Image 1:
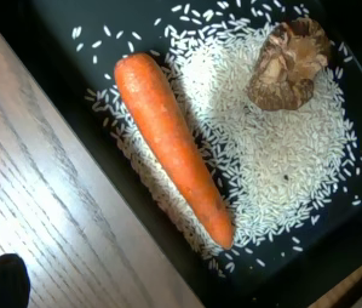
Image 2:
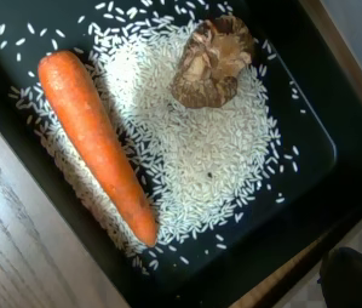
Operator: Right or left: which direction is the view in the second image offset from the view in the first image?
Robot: right
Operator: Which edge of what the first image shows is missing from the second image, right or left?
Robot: left
